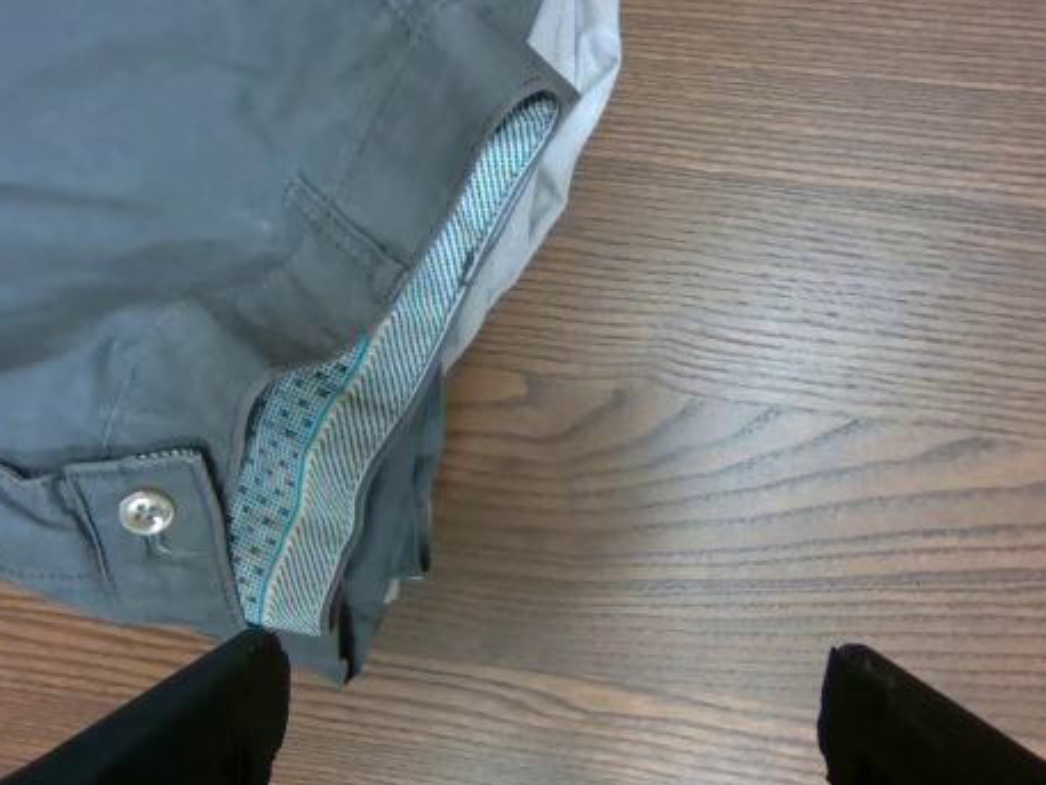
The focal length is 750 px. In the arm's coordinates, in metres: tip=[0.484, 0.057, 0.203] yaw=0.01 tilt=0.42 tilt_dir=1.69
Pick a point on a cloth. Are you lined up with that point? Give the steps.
Cloth: pixel (147, 175)
Going straight down, the gripper lands at: (580, 474)
Offset right in the image ≈ -0.130 m
Offset up in the image ≈ 0.099 m
Image right, in the arm's axes = (cos(yaw), sin(yaw)) = (cos(0.01), sin(0.01)) = (1.000, 0.010)
Image up, in the arm's axes = (-sin(yaw), cos(yaw)) = (-0.010, 1.000)
Move = offset right · image right + offset up · image up = -0.130 · (1.000, 0.010) + 0.099 · (-0.010, 1.000) = (-0.131, 0.098) m
New position = tip + move = (0.484, 0.057) + (-0.131, 0.098) = (0.353, 0.155) m
Distance to move = √((-0.131)² + 0.098²) = 0.164 m
Lined up (within 0.02 m)? 0.164 ≥ 0.02, so no
